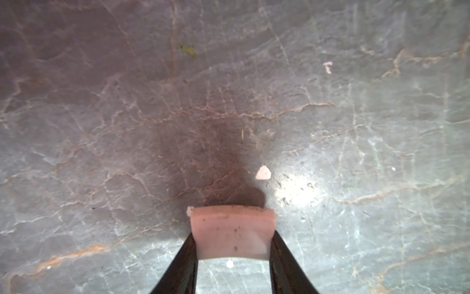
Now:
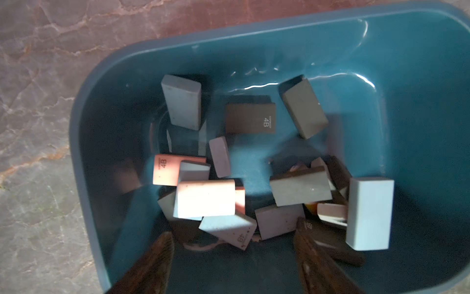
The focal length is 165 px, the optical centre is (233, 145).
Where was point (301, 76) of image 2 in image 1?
out of view
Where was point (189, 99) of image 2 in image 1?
out of view
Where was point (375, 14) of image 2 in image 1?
out of view
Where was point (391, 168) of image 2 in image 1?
out of view
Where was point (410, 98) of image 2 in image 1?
out of view
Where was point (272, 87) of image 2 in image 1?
out of view
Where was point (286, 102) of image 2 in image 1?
out of view
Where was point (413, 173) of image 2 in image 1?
out of view
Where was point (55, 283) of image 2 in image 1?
out of view
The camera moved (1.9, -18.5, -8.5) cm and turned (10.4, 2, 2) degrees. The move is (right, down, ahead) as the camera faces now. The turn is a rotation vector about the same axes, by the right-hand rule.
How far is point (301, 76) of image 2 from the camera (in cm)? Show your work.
Match in image 1: out of view, so can't triangulate
Depth ~ 14.8 cm
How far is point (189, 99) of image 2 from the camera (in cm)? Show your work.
Match in image 1: out of view, so can't triangulate
Depth ~ 11.6 cm
